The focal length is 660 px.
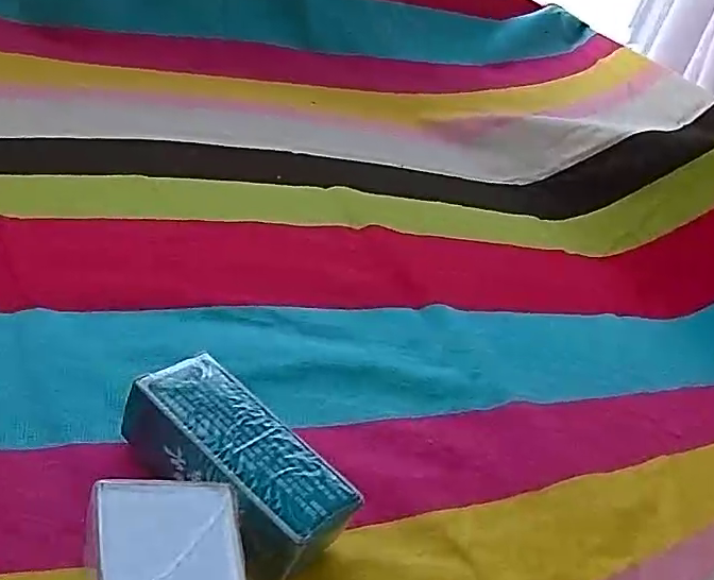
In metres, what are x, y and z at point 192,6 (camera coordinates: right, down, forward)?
(-0.120, -0.235, 0.489)

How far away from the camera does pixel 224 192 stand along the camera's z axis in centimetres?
33.8

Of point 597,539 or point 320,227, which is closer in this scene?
point 597,539

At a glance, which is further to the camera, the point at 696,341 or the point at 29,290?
the point at 696,341

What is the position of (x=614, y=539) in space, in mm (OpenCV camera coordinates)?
(112, 97, 246)

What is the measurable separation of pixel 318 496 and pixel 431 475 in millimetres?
74

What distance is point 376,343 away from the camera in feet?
0.923

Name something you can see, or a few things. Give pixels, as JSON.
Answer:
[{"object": "teal box", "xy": [241, 481]}]

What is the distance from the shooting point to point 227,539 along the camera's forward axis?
0.452 ft

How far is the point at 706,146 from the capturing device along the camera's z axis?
495 millimetres

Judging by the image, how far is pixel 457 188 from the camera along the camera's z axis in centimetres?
46.4

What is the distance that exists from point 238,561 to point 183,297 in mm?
143

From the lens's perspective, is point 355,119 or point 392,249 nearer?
point 392,249

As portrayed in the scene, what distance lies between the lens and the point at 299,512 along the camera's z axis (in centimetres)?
16.4

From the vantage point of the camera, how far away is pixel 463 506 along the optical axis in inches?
8.94

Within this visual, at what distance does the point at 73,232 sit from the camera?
0.879ft

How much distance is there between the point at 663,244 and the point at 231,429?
1.410ft

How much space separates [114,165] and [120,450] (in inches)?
7.35
